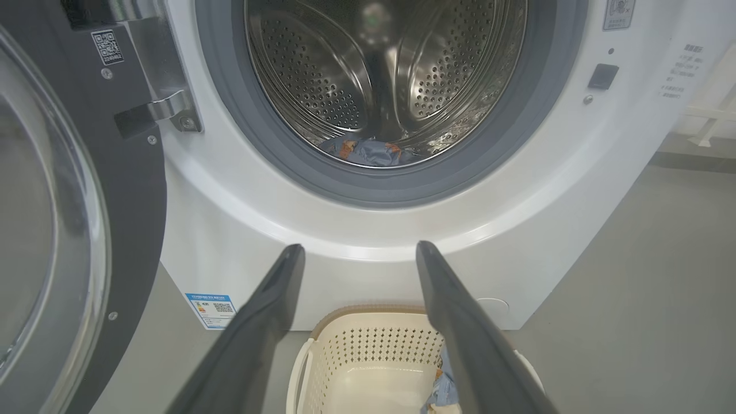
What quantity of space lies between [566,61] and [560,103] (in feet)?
0.136

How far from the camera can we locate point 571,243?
37.9cm

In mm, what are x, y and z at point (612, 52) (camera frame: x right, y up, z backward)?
(222, 135, -244)

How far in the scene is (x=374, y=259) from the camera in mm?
384

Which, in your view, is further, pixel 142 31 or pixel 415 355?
pixel 415 355

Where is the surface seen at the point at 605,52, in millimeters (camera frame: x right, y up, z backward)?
(216, 135, -244)

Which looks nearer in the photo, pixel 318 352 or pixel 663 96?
pixel 663 96

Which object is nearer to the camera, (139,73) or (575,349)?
(139,73)

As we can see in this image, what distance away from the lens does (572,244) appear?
379 mm

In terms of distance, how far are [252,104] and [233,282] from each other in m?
0.262

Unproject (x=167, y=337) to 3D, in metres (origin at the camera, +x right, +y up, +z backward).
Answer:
(-0.354, -0.243, -0.496)

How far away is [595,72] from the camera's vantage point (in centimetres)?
25.5

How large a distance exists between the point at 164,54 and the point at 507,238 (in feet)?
1.346

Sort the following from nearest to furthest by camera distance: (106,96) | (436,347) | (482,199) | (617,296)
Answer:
(106,96) < (482,199) < (436,347) < (617,296)

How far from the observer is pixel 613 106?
0.890 ft

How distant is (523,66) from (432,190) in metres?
0.154

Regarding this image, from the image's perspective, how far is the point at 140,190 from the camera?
227 mm

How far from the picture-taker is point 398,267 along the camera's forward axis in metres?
0.394

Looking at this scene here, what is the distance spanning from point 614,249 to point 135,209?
99.6 centimetres

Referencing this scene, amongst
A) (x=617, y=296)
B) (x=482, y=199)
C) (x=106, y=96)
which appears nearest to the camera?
(x=106, y=96)

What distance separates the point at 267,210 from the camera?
0.342 m

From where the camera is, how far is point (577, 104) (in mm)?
275

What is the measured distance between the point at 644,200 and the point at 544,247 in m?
0.891
